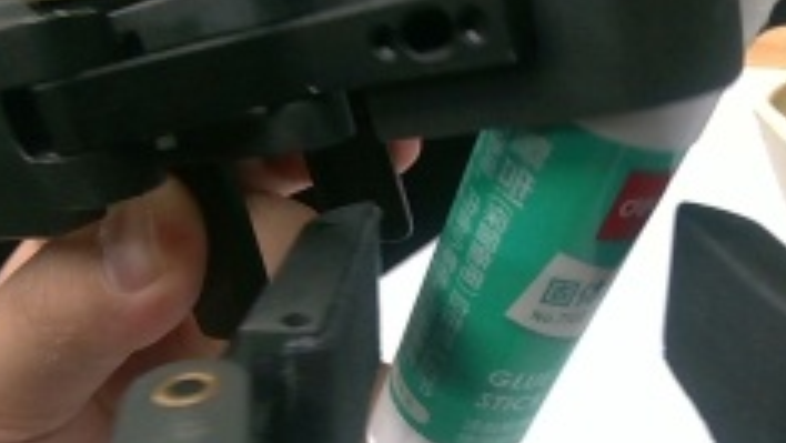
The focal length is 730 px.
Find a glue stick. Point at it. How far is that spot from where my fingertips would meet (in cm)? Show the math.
Where the fingertips would meet: at (503, 255), depth: about 11.2 cm
Glue stick: at (561, 184), depth: about 8.7 cm
Forward = object depth - fingertip depth = 8.7 - 11.2 = -2.5 cm
Right of the fingertips: about 0.5 cm
Down from the fingertips: about -1.0 cm
Total distance = sqrt(forward^2 + right^2 + down^2) = sqrt((-2.5)^2 + 0.5^2 + (-1.0)^2) = 2.7 cm
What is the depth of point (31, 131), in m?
0.065
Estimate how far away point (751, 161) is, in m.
0.457
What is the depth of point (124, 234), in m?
0.079
